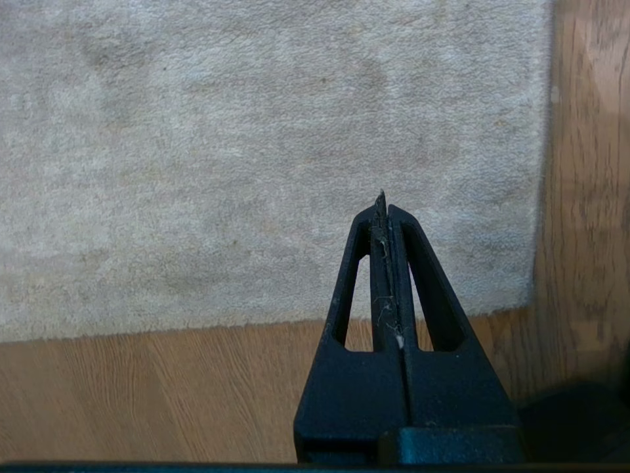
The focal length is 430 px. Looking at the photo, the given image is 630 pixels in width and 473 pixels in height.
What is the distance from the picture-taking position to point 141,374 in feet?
1.995

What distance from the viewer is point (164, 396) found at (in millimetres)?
614

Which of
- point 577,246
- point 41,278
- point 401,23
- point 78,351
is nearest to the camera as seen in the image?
point 401,23

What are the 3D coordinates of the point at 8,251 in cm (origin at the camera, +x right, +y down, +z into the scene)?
(-38.7, 1.9, 56.4)

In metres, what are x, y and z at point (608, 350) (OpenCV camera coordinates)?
(0.370, 0.144, 0.500)

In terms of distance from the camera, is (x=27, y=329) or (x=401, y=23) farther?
(x=27, y=329)

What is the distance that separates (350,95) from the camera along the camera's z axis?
1.411 ft

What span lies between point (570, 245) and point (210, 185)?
415 millimetres

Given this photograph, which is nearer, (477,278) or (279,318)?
(477,278)

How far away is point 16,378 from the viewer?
649 millimetres

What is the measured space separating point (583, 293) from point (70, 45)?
2.061 feet

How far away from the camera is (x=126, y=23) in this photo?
43.6cm

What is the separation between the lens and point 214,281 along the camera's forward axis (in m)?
0.524

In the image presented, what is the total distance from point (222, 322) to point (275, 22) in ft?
1.148

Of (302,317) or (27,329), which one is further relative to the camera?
(27,329)

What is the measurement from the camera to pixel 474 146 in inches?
16.89

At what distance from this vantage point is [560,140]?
0.426m

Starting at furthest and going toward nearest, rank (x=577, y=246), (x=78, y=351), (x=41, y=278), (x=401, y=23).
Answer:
(x=78, y=351) → (x=41, y=278) → (x=577, y=246) → (x=401, y=23)

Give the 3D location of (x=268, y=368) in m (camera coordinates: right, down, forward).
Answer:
(-0.061, 0.179, 0.572)

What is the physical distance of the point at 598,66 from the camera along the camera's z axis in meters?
0.397

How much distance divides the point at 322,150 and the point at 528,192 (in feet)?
0.738

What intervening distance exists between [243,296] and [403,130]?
0.272 meters

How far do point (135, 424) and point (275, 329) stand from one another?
0.927 ft
